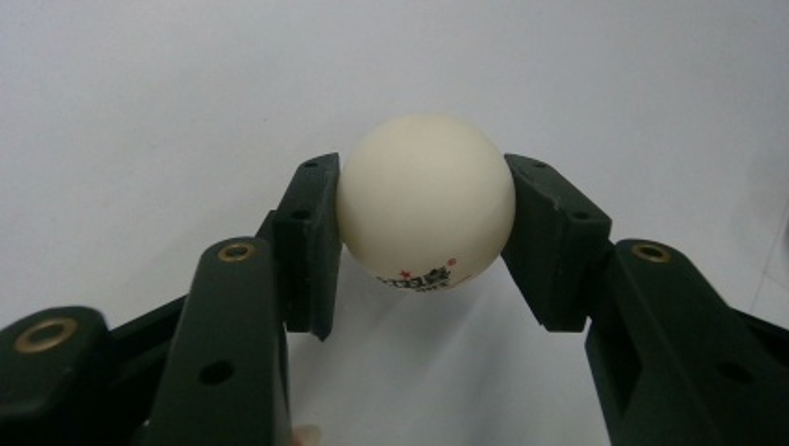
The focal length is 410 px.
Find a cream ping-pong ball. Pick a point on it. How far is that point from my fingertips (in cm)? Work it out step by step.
Where the fingertips would meet: at (412, 205), depth: about 10.8 cm
Cream ping-pong ball: at (425, 188), depth: about 7.5 cm
Forward = object depth - fingertip depth = 7.5 - 10.8 = -3.3 cm
Right of the fingertips: about 0.1 cm
Down from the fingertips: about -0.2 cm
Total distance = sqrt(forward^2 + right^2 + down^2) = sqrt((-3.3)^2 + 0.1^2 + (-0.2)^2) = 3.3 cm
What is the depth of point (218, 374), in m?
0.051
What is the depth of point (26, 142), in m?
0.116
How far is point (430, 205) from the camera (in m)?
0.075
